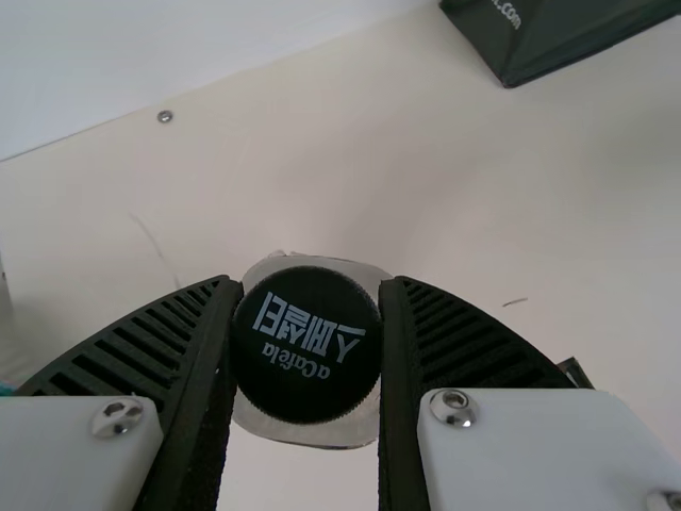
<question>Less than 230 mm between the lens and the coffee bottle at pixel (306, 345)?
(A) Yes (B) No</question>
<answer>A</answer>
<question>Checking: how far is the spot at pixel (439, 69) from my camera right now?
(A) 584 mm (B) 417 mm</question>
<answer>B</answer>
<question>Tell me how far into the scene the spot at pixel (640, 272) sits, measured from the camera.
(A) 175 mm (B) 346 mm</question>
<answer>B</answer>
